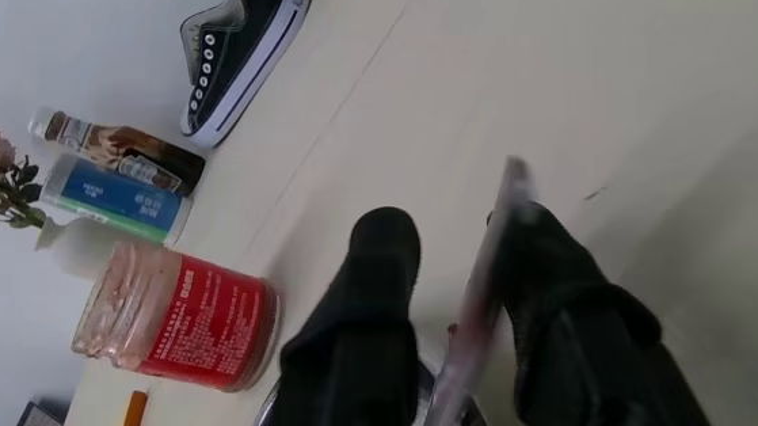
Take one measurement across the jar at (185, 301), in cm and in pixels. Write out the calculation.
Physical span ≈ 5.7 cm
Endpoints: (162, 377), (199, 260)
Span in the image = sqrt((199 - 162)^2 + (377 - 260)^2) = 123 px
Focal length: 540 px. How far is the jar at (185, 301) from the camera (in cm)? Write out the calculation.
Distance = focal length * physical span / span in the image = 540 * 5.7 / 123 = 25.0 cm
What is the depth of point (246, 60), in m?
0.537
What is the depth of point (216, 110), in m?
0.585
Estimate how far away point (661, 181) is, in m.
0.114
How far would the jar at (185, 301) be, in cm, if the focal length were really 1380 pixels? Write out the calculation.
Distance = focal length * physical span / span in the image = 1380 * 5.7 / 123 = 64.0 cm
